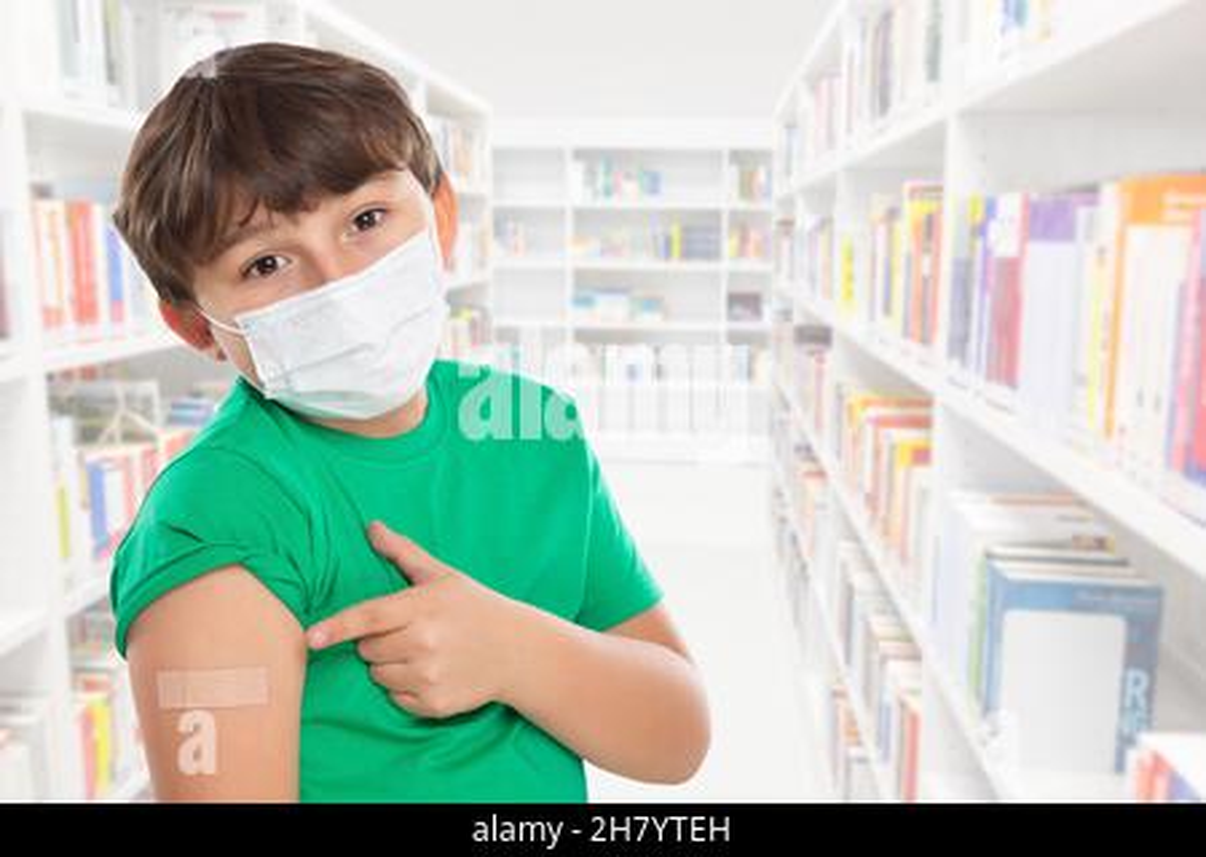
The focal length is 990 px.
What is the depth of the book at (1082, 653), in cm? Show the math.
Endpoints: (1071, 565), (1073, 772)
True size ≈ 21.6 cm
Size in pixels = √((1073 − 1071)² + (772 − 565)²) = 207 px
Depth = focal length × true size ÷ size in pixels = 990 × 21.6 ÷ 207 = 103.3 cm
